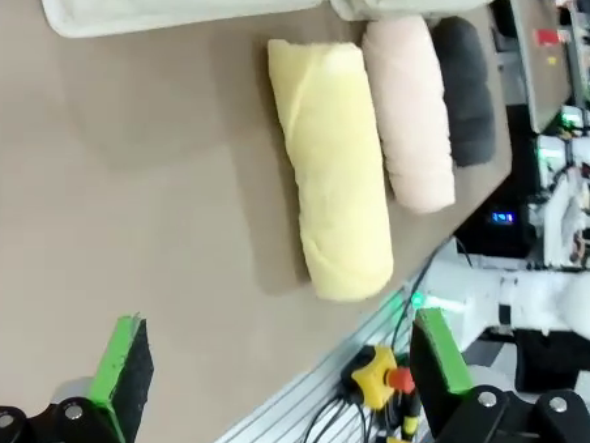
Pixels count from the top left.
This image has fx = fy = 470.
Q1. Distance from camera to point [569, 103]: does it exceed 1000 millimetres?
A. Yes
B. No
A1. A

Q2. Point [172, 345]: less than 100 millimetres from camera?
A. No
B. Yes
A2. A

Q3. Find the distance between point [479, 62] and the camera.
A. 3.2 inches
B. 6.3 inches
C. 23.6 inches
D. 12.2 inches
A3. C

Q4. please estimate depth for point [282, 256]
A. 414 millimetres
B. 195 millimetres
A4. A

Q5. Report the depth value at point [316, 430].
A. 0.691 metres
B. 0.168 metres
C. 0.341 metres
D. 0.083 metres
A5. A

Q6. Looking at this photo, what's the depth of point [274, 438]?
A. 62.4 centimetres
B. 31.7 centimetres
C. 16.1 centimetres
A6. A

